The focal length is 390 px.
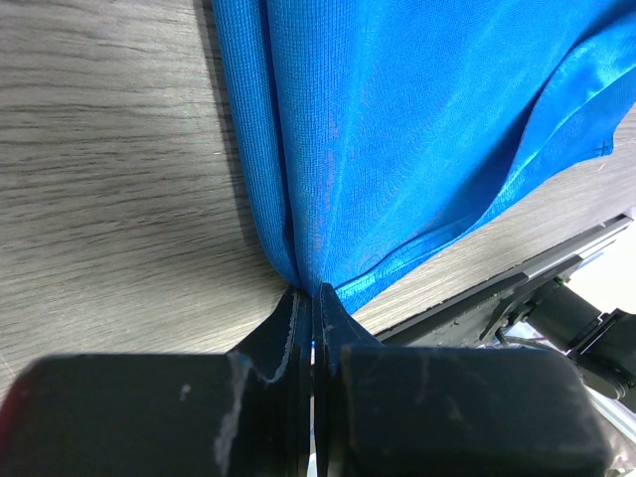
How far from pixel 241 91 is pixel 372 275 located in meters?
0.10

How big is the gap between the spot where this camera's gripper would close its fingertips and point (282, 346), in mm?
66

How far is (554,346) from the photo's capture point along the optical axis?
1.440 ft

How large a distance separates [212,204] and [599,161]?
0.32m

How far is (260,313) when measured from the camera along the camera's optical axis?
14.9 centimetres

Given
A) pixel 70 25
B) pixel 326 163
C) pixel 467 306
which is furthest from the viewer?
pixel 467 306

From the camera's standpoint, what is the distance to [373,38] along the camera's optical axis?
0.09 metres

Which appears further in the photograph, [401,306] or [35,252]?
[401,306]

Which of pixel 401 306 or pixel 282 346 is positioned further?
pixel 401 306

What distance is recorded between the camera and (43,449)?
29 mm

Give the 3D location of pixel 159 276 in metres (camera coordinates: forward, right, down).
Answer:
(0.107, -0.044, 0.010)

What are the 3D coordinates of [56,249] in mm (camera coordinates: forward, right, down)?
(85, -58, 2)

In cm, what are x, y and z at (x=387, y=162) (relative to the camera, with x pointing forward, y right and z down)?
(13.0, 2.3, -2.6)

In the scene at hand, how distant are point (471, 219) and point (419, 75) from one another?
9.9 cm

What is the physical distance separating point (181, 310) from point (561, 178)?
0.869 ft

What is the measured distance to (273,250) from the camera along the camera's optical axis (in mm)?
120

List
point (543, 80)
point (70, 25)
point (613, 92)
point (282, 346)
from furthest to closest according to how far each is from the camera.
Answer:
point (613, 92) → point (543, 80) → point (282, 346) → point (70, 25)

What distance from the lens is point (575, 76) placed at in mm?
170

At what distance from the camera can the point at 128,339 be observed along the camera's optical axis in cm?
11.5

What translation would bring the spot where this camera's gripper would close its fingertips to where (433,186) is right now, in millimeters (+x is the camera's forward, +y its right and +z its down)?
(10, 50, -40)

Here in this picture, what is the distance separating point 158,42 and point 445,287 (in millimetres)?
235

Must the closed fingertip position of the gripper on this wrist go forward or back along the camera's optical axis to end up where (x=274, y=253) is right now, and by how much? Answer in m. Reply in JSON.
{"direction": "back", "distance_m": 0.028}

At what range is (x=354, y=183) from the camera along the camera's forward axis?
127 mm

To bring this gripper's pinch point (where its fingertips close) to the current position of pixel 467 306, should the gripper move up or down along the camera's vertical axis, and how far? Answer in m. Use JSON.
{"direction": "down", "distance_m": 0.039}

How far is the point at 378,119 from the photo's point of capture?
0.376 ft

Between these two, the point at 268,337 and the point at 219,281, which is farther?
the point at 219,281
